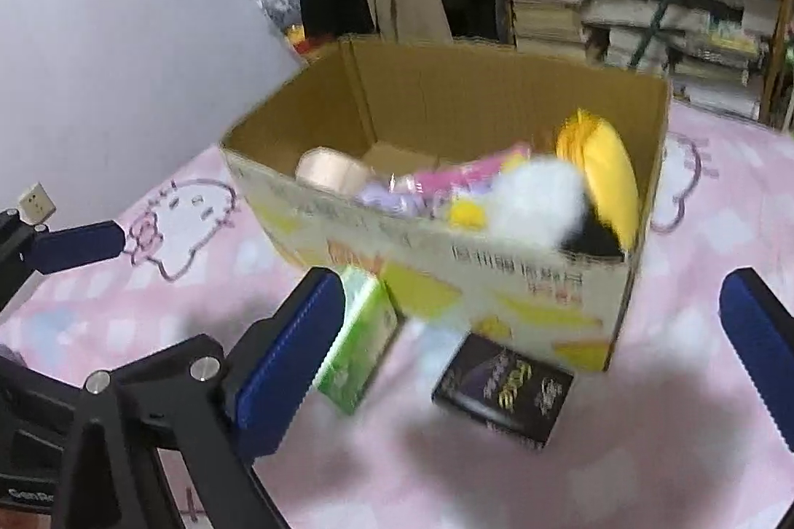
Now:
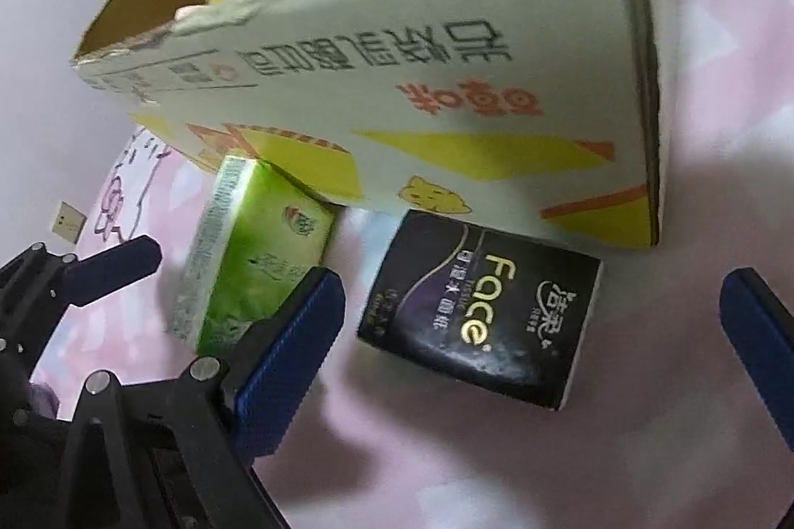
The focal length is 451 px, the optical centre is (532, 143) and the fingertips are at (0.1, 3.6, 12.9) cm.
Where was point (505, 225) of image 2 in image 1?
[526, 349]
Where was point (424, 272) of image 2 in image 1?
[476, 365]
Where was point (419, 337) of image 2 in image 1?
[473, 399]
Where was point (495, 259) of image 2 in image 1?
[522, 364]
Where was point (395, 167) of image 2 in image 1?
[482, 308]
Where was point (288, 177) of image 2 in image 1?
[389, 292]
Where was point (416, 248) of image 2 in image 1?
[474, 352]
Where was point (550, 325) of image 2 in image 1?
[546, 403]
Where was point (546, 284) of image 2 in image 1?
[547, 381]
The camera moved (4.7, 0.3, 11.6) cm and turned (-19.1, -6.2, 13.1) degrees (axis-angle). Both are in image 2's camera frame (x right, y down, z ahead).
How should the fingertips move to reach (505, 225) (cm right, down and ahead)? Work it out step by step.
Match in image 1: (526, 349)
Lens distortion: small
Without the rotation = (526, 349) rotated by (19.1, 6.2, -13.1) degrees = (600, 179)
Disparity in x = 600 - 505 = 95 px
Pixels from centre = 600 - 532 = 68 px
Depth = (focal length * move right - pixels from centre * move ahead) / disparity = (451 * 4.7 - 68 * 11.6) / 95 = (2119.7 - 788.8) / 95 = 1330.9 / 95 = 14.0 cm
Right of the camera = (x - centre x) * depth / focal length = (505 - 532) * 14.0 / 451 = -0.8 cm
Down from the camera = (y - centre y) * depth / focal length = (225 - 143) * 14.0 / 451 = 2.5 cm
Offset = (right, down, depth) - fingertips = (-0.8, 2.5, 14.0) - (0.1, 3.6, 12.9) = (-0.9, -1.1, 1.1) cm
If I closed now, would that point be between the fingertips? maybe
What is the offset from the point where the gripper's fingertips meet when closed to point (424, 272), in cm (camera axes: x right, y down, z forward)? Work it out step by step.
Match in image 1: (476, 365)
Lens distortion: noticeable, but triangulation still works here
Without the rotation = (476, 365) rotated by (19.1, 6.2, -13.1) degrees = (559, 201)
Disparity in x = 559 - 424 = 135 px
Pixels from centre = 559 - 532 = 27 px
Depth = (focal length * move right - pixels from centre * move ahead) / disparity = (451 * 4.7 - 27 * 11.6) / 135 = (2119.7 - 313.2) / 135 = 1806.5 / 135 = 13.4 cm
Right of the camera: about -3.4 cm
Down from the camera: about 4.0 cm
Offset = (right, down, depth) - fingertips = (-3.4, 4.0, 13.4) - (0.1, 3.6, 12.9) = (-3.5, 0.4, 0.5) cm
If I closed now, would that point be between the fingertips? maybe
